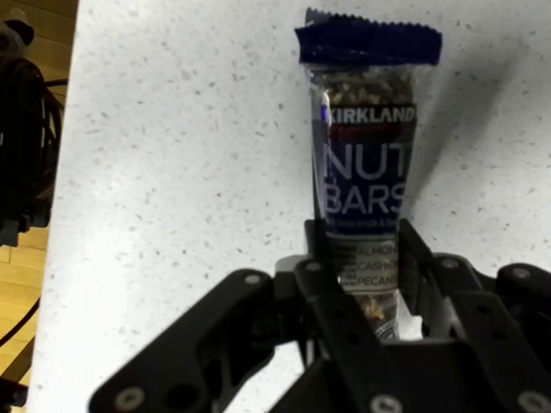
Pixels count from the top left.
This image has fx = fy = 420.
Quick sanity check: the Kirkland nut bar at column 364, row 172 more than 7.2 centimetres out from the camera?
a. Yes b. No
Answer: a. Yes
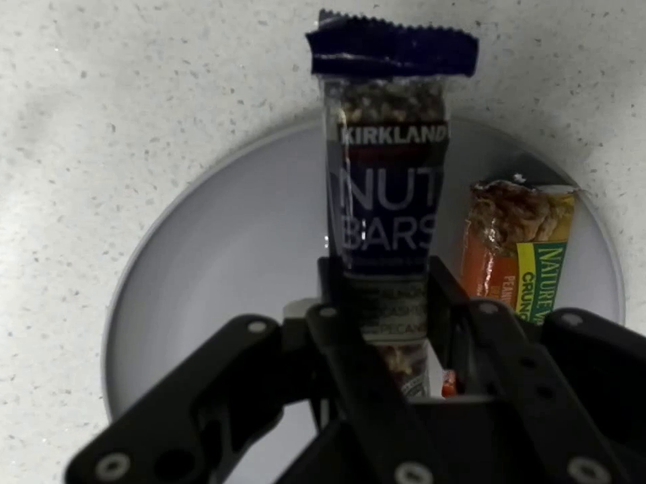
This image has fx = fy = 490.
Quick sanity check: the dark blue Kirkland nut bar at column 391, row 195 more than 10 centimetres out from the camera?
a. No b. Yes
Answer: b. Yes
